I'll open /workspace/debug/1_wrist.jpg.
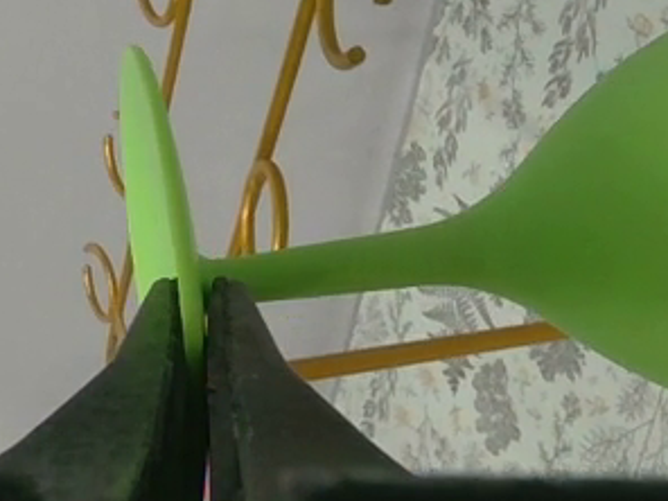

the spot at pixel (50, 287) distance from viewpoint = 753 mm
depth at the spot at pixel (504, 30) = 676 mm
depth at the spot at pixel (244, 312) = 127 mm
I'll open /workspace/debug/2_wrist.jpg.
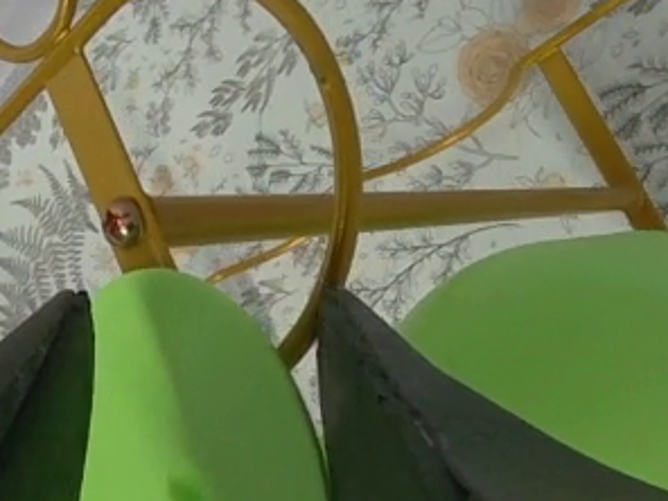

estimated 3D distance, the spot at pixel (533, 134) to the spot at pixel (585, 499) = 426 mm
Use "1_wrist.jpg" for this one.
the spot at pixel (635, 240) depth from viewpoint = 152 mm
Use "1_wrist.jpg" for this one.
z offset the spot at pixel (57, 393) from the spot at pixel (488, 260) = 664 mm
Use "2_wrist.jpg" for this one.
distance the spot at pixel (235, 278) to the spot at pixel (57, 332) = 478 mm
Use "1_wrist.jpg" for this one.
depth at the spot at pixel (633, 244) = 152 mm
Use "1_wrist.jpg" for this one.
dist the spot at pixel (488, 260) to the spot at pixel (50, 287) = 645 mm
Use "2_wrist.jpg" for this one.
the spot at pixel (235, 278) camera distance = 593 mm
